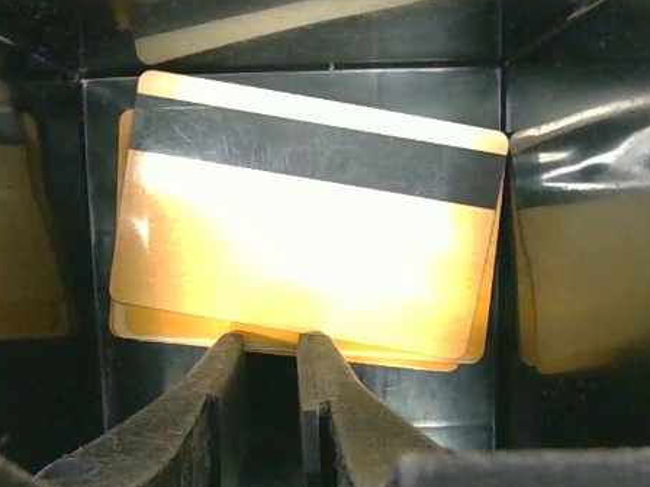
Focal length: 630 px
lateral correction for the gold credit card near (308, 213) ... 8 mm right
